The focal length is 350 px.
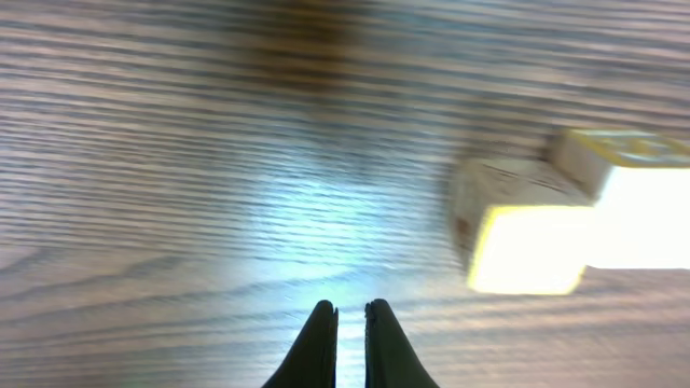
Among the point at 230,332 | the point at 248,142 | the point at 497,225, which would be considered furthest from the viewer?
the point at 230,332

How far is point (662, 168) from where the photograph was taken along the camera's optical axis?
86 millimetres

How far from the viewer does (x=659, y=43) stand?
9.7 cm

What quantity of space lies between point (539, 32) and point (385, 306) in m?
0.085

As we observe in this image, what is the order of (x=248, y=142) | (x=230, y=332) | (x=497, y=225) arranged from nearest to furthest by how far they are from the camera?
1. (x=497, y=225)
2. (x=248, y=142)
3. (x=230, y=332)

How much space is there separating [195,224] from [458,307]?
11.2cm

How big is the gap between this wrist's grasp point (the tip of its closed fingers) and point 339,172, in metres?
0.046

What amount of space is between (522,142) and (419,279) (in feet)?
0.214

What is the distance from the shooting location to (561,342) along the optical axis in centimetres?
16.4

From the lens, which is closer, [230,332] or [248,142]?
[248,142]

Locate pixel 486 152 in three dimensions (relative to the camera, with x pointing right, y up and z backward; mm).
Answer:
(46, 14, -114)

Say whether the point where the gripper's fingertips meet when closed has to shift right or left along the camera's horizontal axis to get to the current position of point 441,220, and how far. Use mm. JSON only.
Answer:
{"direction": "right", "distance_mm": 35}

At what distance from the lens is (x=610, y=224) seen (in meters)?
0.091

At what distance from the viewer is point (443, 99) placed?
10.5 centimetres

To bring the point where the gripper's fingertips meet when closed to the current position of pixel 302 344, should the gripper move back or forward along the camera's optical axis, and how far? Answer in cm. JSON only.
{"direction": "back", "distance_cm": 2.6}

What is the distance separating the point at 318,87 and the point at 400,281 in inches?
3.28

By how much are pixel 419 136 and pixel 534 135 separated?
36mm

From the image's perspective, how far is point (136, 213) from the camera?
12.4 cm

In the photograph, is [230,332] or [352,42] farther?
[230,332]

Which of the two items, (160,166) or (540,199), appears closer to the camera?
(540,199)

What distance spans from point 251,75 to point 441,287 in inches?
4.24

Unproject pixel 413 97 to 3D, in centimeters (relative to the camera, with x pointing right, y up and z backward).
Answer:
(2.0, 2.9, -10.4)

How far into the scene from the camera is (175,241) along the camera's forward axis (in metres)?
0.131

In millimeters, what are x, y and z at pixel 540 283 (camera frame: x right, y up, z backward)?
(56, -26, -101)

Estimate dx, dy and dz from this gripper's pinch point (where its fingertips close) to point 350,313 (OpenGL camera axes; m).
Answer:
(0.003, -0.018, -0.056)

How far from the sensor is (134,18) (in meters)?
0.092

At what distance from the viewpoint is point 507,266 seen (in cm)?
9.7
